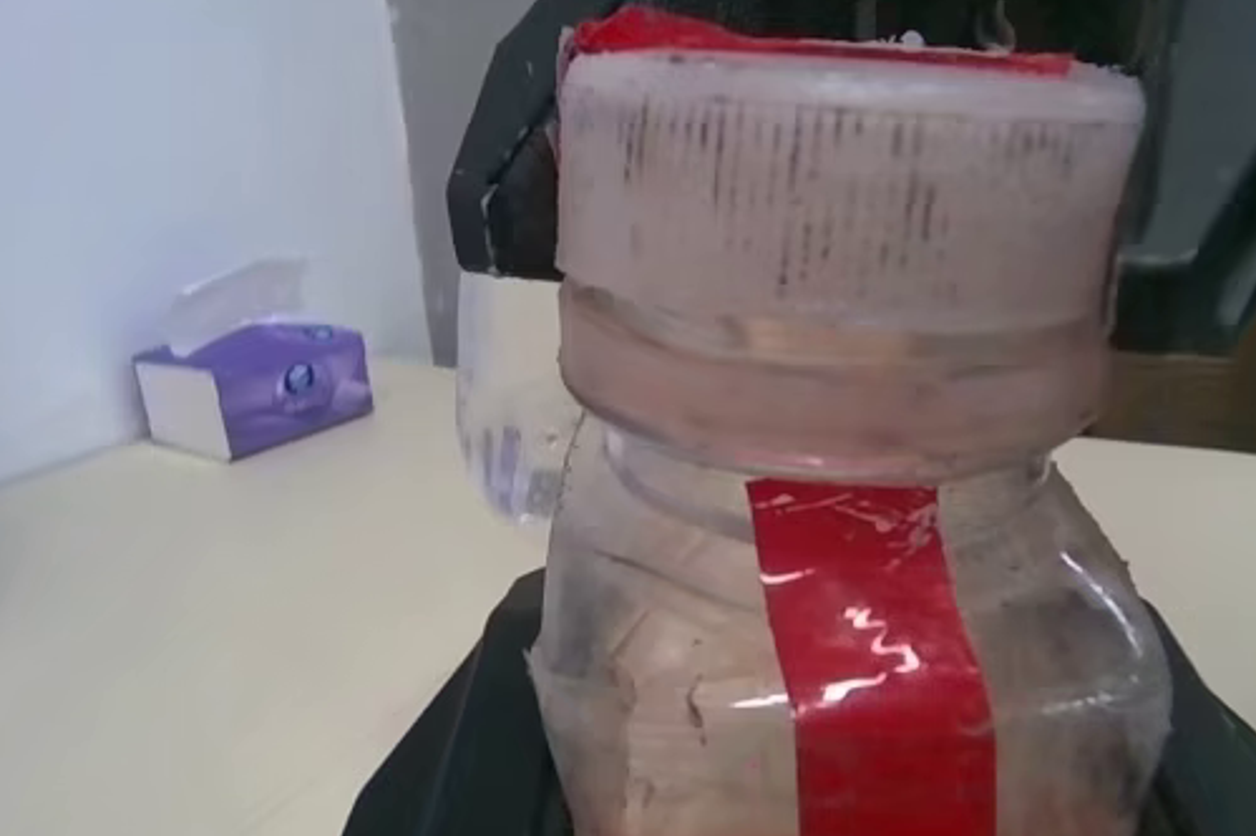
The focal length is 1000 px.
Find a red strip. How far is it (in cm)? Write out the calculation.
Pixel: (879, 668)
Edge pixels: (798, 790), (995, 769)
Size in the image = √((995 - 798)² + (790 - 769)²) = 198 px
Real size ≈ 1.1 cm
Depth = focal length · real size / size in the image = 1000 · 1.1 / 198 = 5.6 cm
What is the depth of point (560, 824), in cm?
6.3
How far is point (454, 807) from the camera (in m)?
0.06
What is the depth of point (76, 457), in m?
0.63
